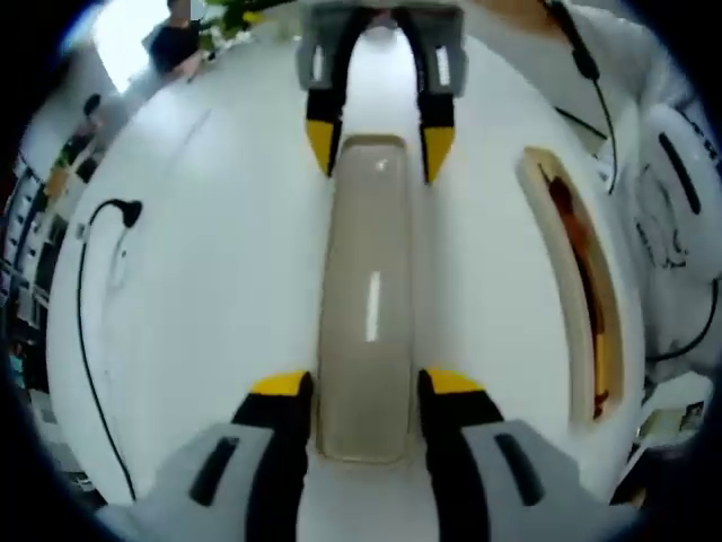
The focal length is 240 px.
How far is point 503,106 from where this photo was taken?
220 millimetres

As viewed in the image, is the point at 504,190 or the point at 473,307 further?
the point at 504,190

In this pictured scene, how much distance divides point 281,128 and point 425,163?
159 mm

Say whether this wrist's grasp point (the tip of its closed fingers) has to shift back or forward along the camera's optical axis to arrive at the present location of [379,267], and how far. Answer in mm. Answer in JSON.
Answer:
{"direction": "forward", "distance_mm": 20}

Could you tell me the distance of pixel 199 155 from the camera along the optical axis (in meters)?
0.202

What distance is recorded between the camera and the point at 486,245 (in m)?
0.148

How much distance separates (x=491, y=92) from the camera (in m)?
0.234

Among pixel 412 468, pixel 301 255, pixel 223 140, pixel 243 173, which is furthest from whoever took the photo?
pixel 223 140

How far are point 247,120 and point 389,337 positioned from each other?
0.284 metres

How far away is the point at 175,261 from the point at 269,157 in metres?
0.126

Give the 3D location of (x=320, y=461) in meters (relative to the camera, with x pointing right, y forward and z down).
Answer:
(-0.027, 0.101, 0.111)

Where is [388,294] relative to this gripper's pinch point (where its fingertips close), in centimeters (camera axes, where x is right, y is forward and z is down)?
(1.5, 1.4, -3.5)

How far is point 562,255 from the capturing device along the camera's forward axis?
5.24 inches

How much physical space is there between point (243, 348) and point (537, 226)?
0.765ft

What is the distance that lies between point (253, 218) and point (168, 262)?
9.4 cm

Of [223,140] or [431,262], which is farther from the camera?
[223,140]

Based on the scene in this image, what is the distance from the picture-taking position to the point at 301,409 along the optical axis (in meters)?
0.079

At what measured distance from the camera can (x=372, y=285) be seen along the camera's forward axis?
140 millimetres

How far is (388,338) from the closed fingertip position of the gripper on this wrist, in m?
0.019

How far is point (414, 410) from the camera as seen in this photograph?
112 millimetres

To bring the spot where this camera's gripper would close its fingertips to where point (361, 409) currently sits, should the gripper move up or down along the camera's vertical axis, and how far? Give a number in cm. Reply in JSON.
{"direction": "down", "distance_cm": 2.7}

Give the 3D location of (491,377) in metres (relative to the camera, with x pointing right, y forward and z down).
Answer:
(0.074, 0.117, 0.066)

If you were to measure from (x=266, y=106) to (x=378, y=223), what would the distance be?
231mm

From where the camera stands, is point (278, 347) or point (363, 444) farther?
point (278, 347)

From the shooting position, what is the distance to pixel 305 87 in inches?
4.48

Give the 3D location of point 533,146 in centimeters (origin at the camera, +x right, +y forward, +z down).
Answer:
(18.5, 19.0, -13.7)

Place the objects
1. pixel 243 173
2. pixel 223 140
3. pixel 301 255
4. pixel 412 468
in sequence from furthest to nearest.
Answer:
pixel 223 140, pixel 243 173, pixel 301 255, pixel 412 468
